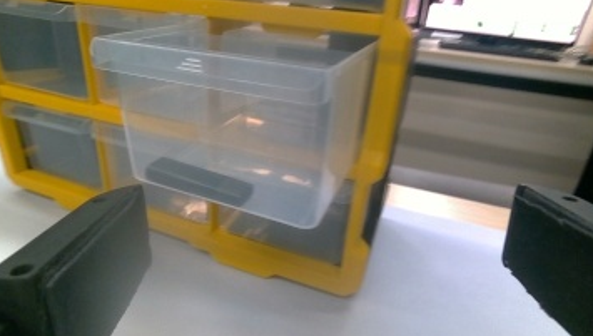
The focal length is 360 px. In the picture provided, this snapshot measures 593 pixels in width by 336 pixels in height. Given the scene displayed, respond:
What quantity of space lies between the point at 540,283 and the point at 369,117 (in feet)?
0.53

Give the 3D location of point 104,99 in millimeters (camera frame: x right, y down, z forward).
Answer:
(-168, -60, 316)

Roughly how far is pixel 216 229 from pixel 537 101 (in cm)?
144.5

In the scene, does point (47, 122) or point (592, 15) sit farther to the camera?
point (592, 15)

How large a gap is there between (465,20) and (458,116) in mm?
432

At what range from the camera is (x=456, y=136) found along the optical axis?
1498 mm

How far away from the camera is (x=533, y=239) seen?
0.265 ft

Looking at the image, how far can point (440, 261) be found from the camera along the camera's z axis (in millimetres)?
346

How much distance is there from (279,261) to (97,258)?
9.33 inches

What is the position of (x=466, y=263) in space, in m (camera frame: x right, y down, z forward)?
(0.162, 0.091, 0.345)

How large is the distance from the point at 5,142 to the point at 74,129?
11.4cm

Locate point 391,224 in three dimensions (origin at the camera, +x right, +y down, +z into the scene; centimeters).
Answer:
(10.3, 6.2, 39.6)

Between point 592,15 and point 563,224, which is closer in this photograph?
point 563,224

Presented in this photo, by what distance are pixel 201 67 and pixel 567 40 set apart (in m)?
1.77

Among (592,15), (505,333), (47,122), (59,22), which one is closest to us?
(505,333)

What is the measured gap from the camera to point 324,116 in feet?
0.54

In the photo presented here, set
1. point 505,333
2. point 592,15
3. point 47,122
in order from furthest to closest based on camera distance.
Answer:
point 592,15 → point 47,122 → point 505,333

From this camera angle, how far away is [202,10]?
246 mm

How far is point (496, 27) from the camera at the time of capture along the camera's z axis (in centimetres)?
150.6

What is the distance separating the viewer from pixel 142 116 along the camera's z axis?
19.5cm

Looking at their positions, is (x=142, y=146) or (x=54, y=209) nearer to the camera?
(x=142, y=146)

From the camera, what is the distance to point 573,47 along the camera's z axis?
57.31 inches

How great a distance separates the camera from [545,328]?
28.0 centimetres
